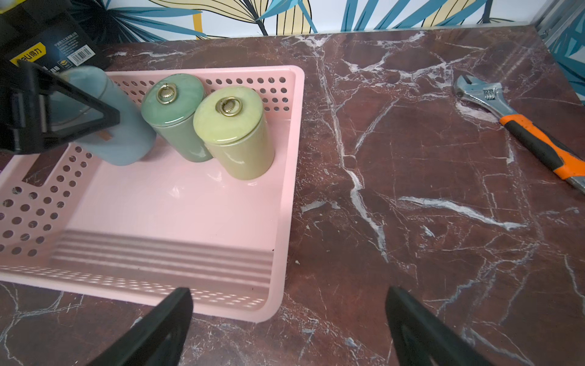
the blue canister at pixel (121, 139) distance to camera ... 0.252 meters
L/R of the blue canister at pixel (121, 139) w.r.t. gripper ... left
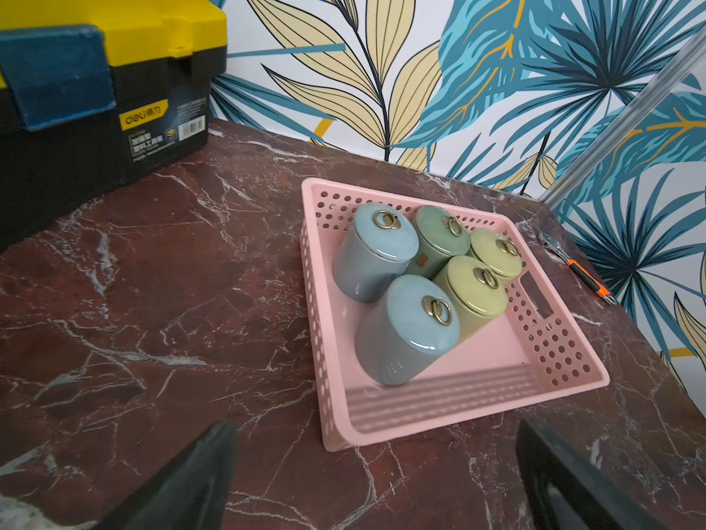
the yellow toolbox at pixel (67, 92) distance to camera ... 0.216 meters
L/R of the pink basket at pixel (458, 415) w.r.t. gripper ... right
